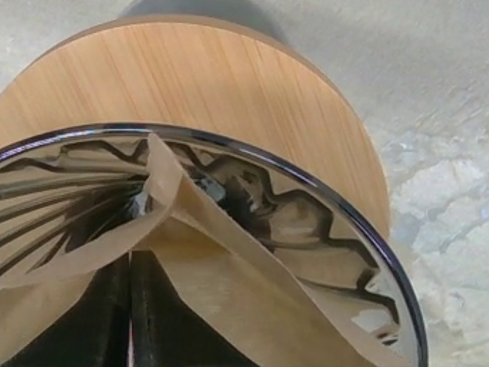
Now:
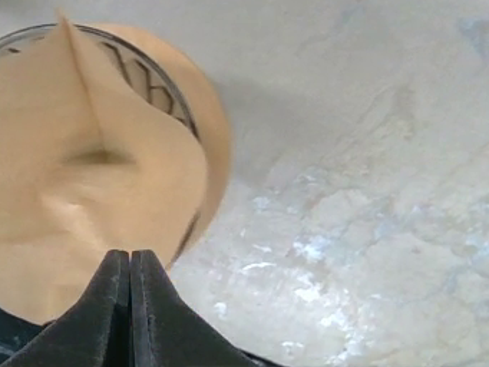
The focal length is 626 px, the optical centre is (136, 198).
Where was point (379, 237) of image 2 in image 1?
[487, 217]
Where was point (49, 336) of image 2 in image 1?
on the gripper
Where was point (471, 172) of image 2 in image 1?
out of view
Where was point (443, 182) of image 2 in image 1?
out of view
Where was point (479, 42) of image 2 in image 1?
out of view
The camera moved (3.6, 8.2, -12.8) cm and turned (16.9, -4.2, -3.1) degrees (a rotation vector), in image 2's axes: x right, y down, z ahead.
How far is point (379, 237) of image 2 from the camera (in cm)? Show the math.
In image 1: (487, 217)
Lens distortion: small
With the camera's turn undone = (487, 217) rotated by (-16.9, 4.2, 3.1) degrees = (567, 438)
Parallax in y = 438 - 237 = 201 px
Pixels from centre = 438 - 198 = 240 px
Depth = (focal length * move down - pixels from centre * move ahead) / parallax = (626 * 8.2 - 240 * (-12.8)) / 201 = (5133.2 - (-3072)) / 201 = 8205.2 / 201 = 40.8 cm
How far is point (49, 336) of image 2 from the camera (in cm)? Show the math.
In image 1: it moves with the camera, so can't triangulate
Depth ~ 9.3 cm
